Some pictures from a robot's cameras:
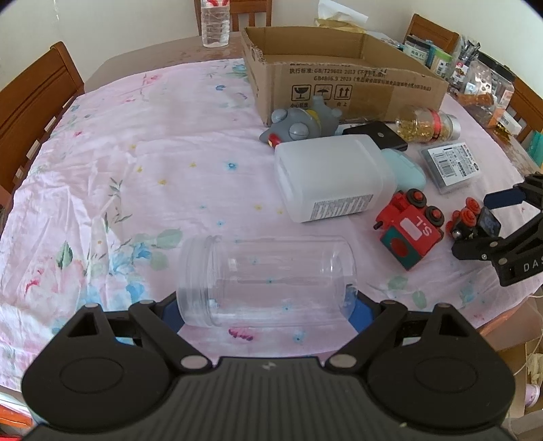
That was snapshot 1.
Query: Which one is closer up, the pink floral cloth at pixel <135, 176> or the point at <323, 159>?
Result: point at <323, 159>
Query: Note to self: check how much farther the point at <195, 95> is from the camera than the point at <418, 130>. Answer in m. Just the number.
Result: 0.07
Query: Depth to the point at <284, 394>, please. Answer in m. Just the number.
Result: 0.05
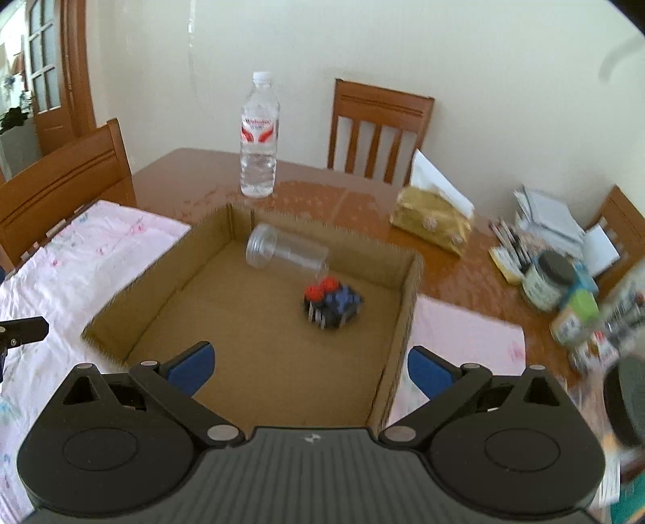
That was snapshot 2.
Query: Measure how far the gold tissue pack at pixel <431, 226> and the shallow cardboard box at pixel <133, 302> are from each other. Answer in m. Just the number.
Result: 0.42
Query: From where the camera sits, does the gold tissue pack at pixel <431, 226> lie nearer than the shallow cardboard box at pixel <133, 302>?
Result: no
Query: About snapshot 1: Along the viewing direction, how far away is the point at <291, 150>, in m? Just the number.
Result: 0.18
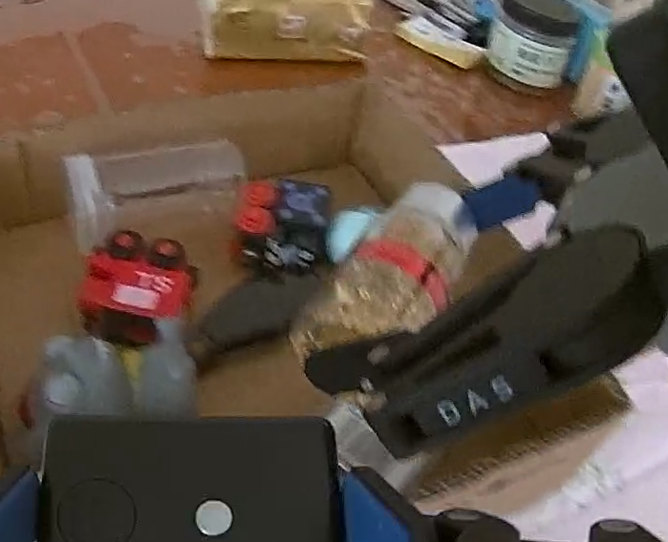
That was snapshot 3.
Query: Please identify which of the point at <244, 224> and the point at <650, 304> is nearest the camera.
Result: point at <650, 304>
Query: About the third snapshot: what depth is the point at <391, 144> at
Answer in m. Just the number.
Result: 0.42
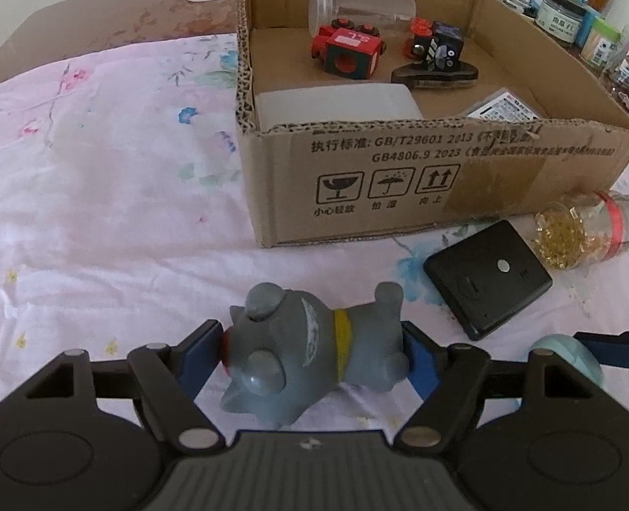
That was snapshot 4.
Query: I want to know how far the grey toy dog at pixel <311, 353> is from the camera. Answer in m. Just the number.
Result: 0.12
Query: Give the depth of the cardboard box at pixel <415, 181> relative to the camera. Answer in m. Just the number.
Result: 0.17
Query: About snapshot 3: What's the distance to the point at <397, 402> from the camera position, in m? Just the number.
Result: 0.18
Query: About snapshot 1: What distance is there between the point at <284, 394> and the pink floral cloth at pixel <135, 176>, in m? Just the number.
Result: 0.23
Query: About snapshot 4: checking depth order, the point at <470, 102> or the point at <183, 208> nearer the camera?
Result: point at <183, 208>
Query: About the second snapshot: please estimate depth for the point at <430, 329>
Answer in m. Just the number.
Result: 0.33
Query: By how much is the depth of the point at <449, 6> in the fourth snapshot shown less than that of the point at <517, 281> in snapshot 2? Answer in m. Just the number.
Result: 0.09
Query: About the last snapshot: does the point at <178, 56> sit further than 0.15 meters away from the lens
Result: yes
